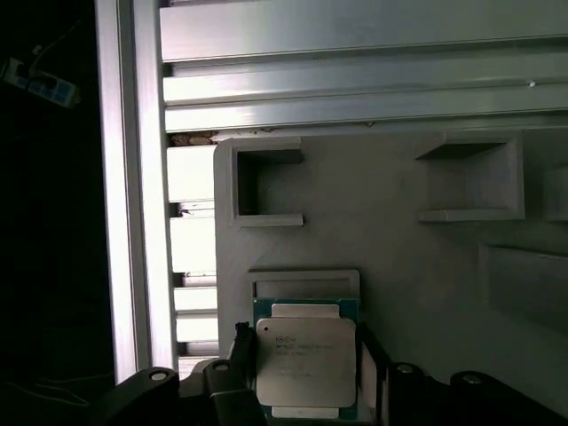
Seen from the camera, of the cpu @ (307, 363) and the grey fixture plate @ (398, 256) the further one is the grey fixture plate.
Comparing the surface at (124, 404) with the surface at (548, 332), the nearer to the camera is the surface at (124, 404).
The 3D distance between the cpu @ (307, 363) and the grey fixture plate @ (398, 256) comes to 3.0 inches.
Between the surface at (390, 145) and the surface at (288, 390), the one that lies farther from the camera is the surface at (390, 145).
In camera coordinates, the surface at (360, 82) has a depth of 7.7 inches.
